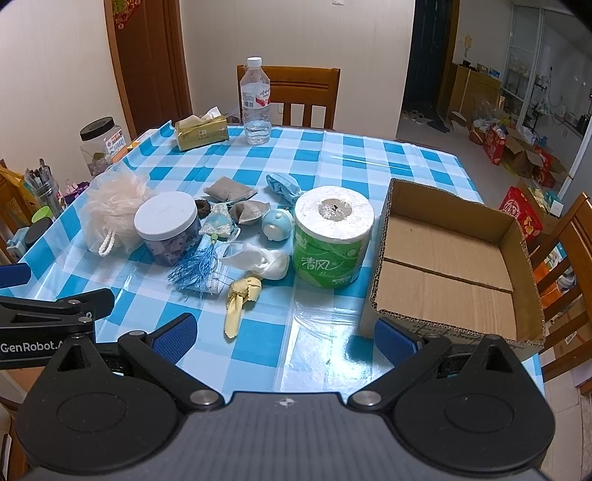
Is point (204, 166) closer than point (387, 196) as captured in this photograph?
No

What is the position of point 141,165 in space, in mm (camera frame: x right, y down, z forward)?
(-368, -221, 596)

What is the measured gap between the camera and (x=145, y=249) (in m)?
0.406

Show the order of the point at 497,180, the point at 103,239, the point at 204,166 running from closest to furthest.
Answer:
the point at 103,239, the point at 204,166, the point at 497,180

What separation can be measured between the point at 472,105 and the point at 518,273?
359.0 cm

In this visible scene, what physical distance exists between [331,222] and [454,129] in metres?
3.545

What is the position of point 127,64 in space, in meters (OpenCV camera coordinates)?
(-1.296, -1.525, 1.550)

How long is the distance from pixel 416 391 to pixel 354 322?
10.85 inches

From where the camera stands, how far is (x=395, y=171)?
0.563 metres

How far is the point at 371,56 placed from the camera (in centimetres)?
155.9

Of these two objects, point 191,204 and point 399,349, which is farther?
point 191,204

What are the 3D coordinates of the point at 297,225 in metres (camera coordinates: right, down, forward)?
(0.011, -0.032, 0.313)

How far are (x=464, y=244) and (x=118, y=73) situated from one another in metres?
1.782

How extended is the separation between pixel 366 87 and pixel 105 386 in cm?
222.9

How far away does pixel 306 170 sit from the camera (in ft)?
1.819

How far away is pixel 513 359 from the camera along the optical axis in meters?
0.067

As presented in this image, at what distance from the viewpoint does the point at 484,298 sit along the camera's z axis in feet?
1.065

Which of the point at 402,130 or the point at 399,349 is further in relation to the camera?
the point at 402,130

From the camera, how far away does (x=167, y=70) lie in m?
1.691

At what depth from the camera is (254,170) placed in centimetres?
55.4

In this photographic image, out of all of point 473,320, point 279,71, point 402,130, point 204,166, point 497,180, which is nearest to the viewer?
point 473,320

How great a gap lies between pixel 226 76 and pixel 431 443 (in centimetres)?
237.0

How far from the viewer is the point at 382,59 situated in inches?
61.26
